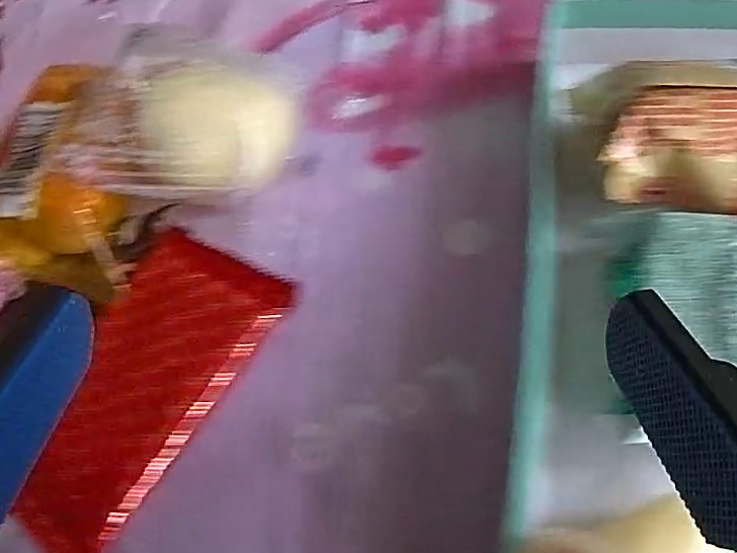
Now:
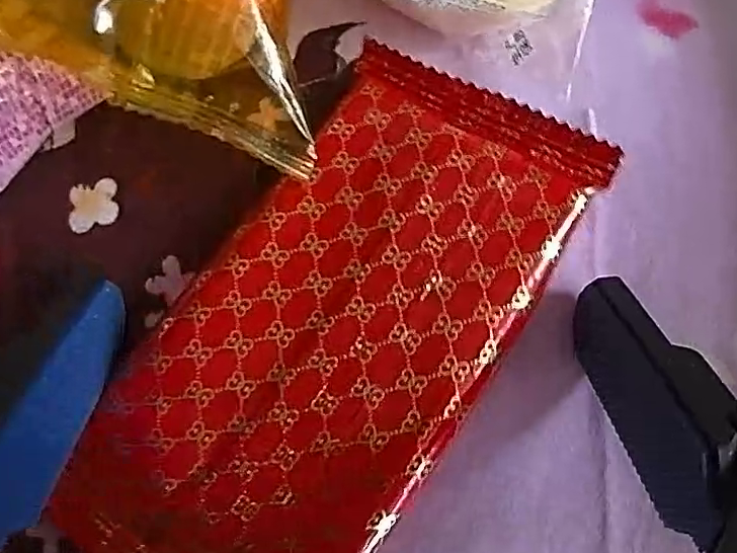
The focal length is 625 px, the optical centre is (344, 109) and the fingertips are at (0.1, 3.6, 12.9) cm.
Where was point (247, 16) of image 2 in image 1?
[79, 221]
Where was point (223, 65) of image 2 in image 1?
[83, 247]
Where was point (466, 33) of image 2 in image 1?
[222, 204]
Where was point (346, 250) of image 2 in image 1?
[124, 349]
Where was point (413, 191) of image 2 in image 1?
[164, 314]
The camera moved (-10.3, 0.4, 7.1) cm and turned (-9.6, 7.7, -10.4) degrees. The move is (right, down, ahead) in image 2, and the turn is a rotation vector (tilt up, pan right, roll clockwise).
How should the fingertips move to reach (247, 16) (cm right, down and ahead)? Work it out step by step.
Same point in image 1: (79, 221)
Lens distortion: too large to triangulate
Estimated depth ~ 11.7 cm
Right of the camera = (x - centre x) * depth / focal length = (247 - 344) * 11.7 / 625 = -1.8 cm
Down from the camera = (y - centre y) * depth / focal length = (16 - 109) * 11.7 / 625 = -1.7 cm
Offset = (right, down, depth) - fingertips = (-1.8, -1.7, 11.7) - (0.1, 3.6, 12.9) = (-1.9, -5.3, -1.2) cm
Between the fingers? no
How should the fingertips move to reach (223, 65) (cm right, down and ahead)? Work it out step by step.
Same point in image 1: (83, 247)
Lens distortion: too large to triangulate
Estimated depth ~ 11.8 cm
Right of the camera = (x - centre x) * depth / focal length = (223 - 344) * 11.8 / 625 = -2.3 cm
Down from the camera = (y - centre y) * depth / focal length = (65 - 109) * 11.8 / 625 = -0.8 cm
Offset = (right, down, depth) - fingertips = (-2.3, -0.8, 11.8) - (0.1, 3.6, 12.9) = (-2.4, -4.4, -1.1) cm
Between the fingers? no
